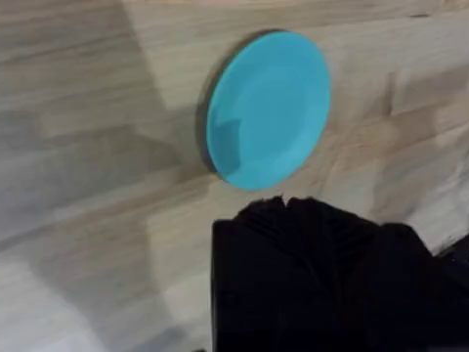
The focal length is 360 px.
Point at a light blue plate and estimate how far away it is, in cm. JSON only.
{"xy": [271, 96], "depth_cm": 25.6}
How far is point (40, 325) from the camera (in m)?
0.23
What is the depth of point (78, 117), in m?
0.20
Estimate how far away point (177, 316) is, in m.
0.31
